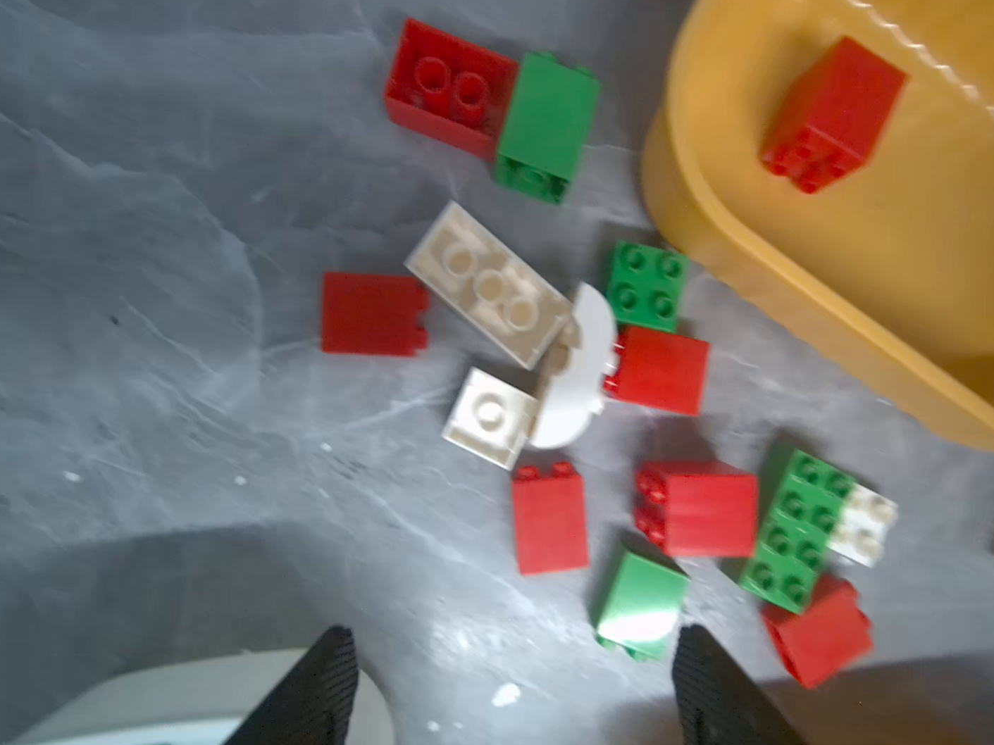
- Is it necessary for the white lego seen at [465, 264] to move right to become aligned with the motionless gripper?
Options: No | Yes
- Yes
- Straight-line distance from the fingertips of the gripper to the green brick seen at [549, 117]: at most 300 mm?
Options: No | Yes
- Yes
- To get the white lego seen at [465, 264] onto the green brick seen at [549, 117], is the required image direction down or up?
Options: down | up
- up
